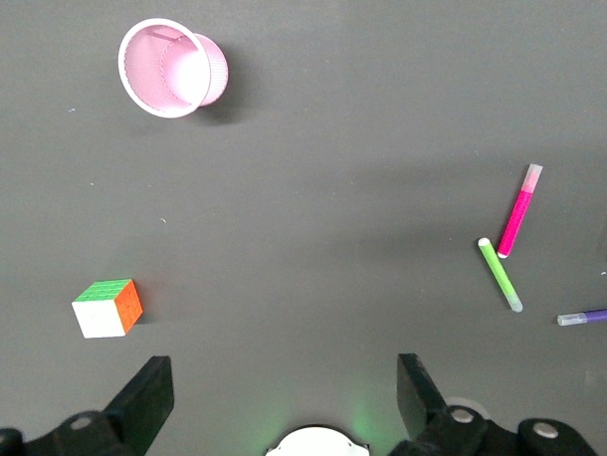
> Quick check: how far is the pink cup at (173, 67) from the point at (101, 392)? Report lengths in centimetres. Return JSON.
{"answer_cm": 55.5}
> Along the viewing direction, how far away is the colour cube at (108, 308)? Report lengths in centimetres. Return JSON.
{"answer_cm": 53.7}
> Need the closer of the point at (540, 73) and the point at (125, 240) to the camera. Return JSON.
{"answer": "point at (540, 73)"}
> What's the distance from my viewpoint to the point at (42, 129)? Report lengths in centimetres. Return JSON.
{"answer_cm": 50.7}
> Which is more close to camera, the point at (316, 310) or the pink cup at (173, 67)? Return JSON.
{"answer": "pink cup at (173, 67)"}
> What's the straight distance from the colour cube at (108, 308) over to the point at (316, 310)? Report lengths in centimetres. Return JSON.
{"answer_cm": 29.6}
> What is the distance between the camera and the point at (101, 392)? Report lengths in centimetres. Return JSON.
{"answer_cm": 66.7}
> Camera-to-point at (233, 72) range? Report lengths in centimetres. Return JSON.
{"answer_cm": 47.0}
